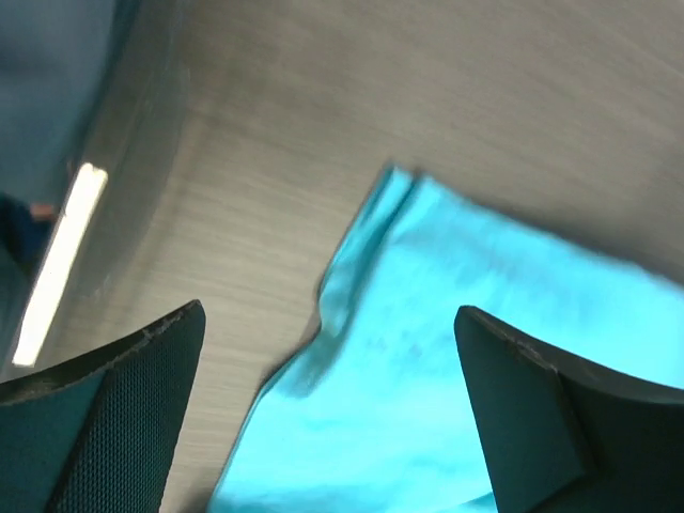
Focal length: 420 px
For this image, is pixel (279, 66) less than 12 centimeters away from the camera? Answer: No
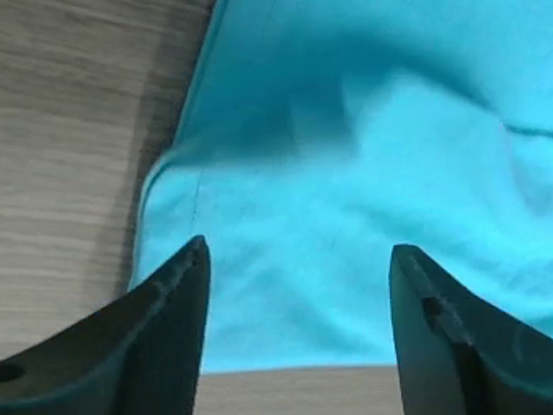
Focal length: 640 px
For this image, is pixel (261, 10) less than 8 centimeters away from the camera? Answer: No
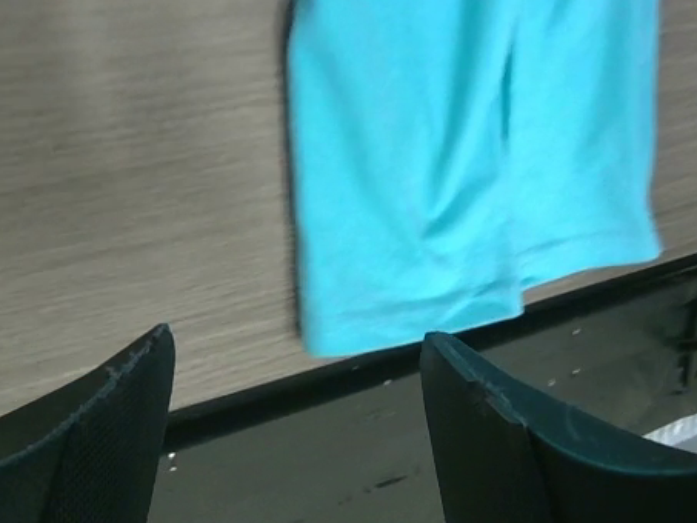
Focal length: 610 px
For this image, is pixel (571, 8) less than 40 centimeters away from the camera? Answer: Yes
